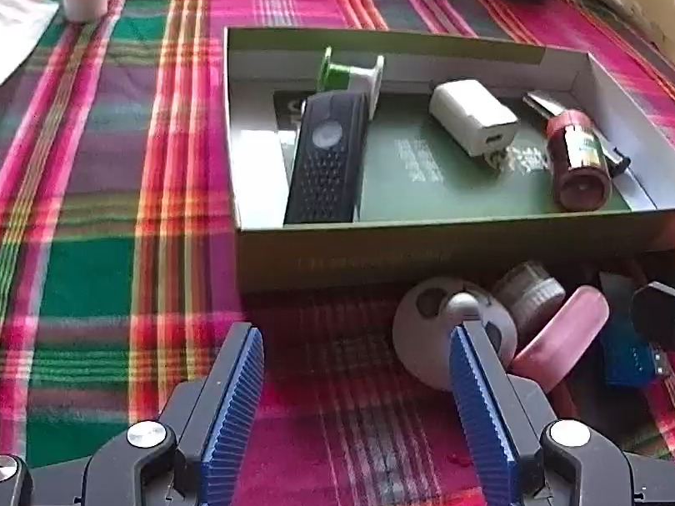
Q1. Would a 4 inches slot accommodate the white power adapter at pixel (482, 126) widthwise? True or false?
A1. true

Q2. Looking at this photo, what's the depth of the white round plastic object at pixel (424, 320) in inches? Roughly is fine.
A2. ~7 inches

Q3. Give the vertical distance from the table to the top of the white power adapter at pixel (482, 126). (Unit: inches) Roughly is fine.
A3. ~1 inch

